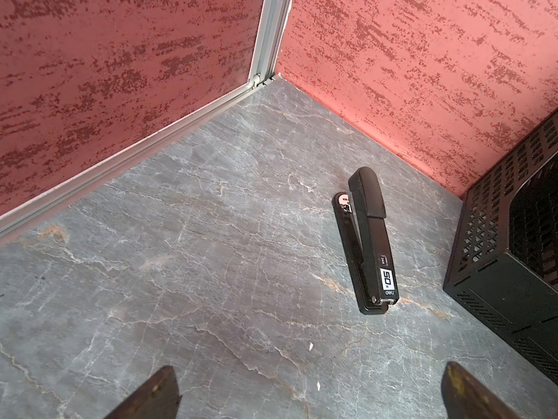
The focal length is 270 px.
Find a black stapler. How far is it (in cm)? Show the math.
Position in the image: (361, 210)
Endpoints: (351, 176), (385, 312)
Span in the image = sqrt((385 - 351)^2 + (312 - 176)^2) = 140 px
Physical span: about 14.5 cm
Depth = focal length * physical span / span in the image = 270 * 14.5 / 140 = 28.0 cm
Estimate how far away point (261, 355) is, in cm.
21.5
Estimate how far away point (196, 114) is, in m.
0.42
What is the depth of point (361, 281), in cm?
28.5
